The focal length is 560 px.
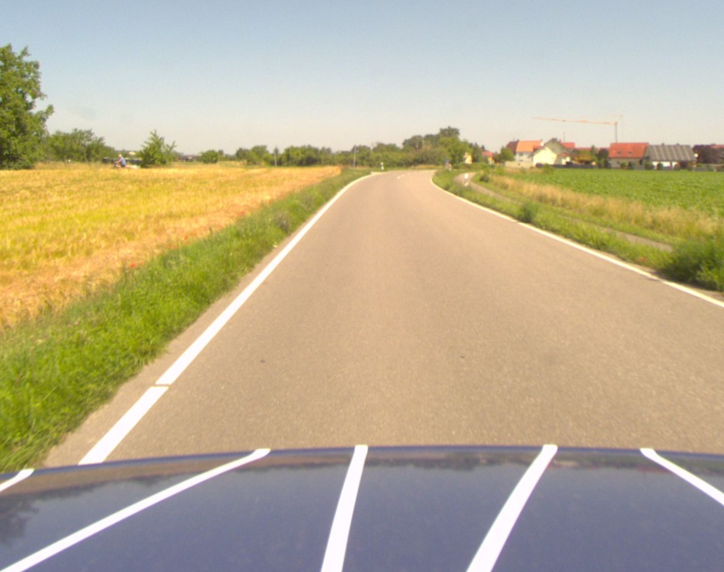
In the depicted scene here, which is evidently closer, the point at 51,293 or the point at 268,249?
the point at 51,293

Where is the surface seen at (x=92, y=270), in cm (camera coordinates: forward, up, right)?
(876, 27, -417)

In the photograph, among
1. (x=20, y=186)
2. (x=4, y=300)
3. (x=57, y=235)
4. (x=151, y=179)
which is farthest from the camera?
(x=151, y=179)

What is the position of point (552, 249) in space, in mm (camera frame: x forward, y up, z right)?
(10923, 732, 3694)

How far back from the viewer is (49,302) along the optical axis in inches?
260

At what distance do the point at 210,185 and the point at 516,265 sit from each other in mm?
28660

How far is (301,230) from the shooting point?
13379 millimetres

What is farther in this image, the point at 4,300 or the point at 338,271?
the point at 338,271

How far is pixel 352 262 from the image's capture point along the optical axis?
30.6 ft

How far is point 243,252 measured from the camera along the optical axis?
8895 millimetres

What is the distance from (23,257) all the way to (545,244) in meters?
10.0

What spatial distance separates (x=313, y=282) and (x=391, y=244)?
3.60 meters

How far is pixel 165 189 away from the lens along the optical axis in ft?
102

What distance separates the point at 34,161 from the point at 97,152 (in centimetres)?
2810

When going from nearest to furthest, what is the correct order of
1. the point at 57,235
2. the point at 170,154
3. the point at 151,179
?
the point at 57,235
the point at 151,179
the point at 170,154

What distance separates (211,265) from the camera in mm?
7829

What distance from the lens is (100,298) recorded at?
23.9ft

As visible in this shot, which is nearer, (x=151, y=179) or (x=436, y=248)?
(x=436, y=248)

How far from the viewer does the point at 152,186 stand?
31146mm

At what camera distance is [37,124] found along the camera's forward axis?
41.2m

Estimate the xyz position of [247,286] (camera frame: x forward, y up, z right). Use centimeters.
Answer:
(775, 3, -155)

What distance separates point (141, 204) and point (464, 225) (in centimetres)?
1466

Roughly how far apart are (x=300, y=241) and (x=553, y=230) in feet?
19.2
